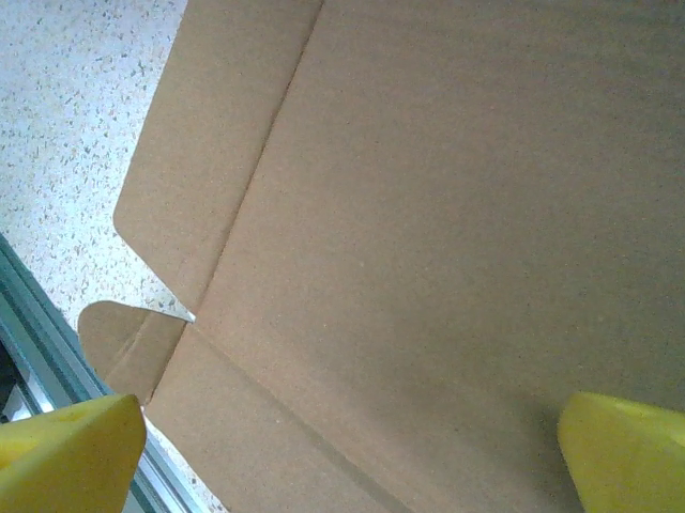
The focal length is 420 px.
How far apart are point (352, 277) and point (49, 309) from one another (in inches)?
8.00

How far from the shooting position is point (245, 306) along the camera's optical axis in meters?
0.171

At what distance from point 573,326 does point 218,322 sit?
132mm

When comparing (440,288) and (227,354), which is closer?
(440,288)

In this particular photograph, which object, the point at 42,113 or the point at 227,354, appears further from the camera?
the point at 42,113

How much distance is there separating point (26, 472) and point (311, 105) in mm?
141

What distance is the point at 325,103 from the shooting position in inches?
6.27

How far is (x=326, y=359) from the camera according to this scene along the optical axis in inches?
5.91

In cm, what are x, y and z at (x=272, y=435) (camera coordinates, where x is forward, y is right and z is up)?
(15.9, -2.7, -6.7)

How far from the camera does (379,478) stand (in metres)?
0.137

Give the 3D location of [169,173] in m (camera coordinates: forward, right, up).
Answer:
(0.199, -0.083, 0.042)

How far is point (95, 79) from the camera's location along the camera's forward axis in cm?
24.1

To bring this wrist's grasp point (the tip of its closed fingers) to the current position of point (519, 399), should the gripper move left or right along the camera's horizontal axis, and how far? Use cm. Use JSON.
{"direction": "right", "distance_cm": 4.9}

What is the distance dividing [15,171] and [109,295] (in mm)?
141

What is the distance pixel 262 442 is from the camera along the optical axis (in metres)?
0.161

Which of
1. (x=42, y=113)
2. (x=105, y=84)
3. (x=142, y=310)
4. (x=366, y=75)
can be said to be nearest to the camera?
(x=366, y=75)

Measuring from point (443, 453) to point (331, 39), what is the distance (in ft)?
0.501

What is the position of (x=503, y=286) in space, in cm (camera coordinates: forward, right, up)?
(12.3, 4.7, -0.8)

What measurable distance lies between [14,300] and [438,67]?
0.291 meters

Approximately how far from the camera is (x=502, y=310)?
4.83 inches

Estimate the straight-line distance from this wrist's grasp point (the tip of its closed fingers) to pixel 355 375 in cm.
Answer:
5.1

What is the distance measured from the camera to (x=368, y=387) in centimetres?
14.1

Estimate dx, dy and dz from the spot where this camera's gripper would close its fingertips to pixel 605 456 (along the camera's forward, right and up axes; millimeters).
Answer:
(-15, 48, -3)

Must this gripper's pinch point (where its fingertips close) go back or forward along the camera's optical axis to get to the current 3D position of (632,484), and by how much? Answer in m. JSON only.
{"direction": "back", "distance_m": 0.022}

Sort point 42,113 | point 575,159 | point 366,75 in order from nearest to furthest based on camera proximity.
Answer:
point 575,159 → point 366,75 → point 42,113

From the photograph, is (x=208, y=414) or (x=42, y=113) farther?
(x=42, y=113)

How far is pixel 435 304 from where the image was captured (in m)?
0.133
